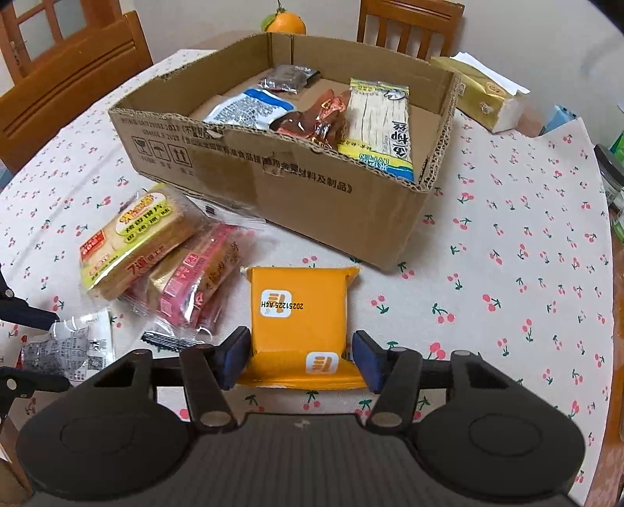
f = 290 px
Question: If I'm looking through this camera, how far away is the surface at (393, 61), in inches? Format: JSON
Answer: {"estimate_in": 10.3}

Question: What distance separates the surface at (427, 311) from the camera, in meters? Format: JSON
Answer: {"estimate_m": 0.175}

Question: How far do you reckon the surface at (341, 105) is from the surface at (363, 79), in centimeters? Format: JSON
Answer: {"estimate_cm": 14.0}

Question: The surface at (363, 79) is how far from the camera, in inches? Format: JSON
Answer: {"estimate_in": 11.7}

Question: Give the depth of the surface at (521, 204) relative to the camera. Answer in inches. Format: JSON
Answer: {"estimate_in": 9.1}

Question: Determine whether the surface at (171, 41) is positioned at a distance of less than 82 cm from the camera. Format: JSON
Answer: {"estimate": false}

